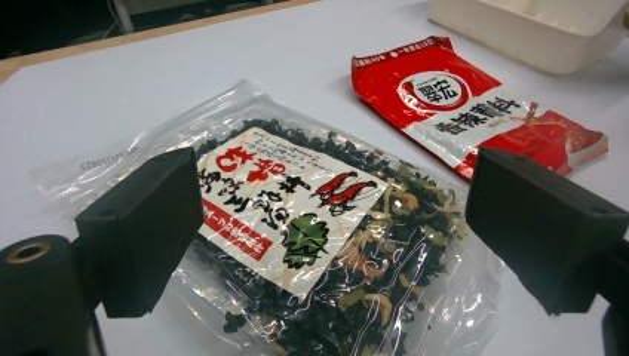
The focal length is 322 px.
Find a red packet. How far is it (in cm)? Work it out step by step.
Pixel: (475, 112)
Edge pixels: (370, 55), (565, 175)
Size in pixels = √((565 - 370)² + (175 - 55)²) = 229 px
Actual size ≈ 21.1 cm
Distance from the camera = focal length × actual size / size in pixels = 322 × 21.1 / 229 = 29.7 cm
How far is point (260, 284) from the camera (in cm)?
16.5
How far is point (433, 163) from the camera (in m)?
0.26
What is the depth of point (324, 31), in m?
0.44
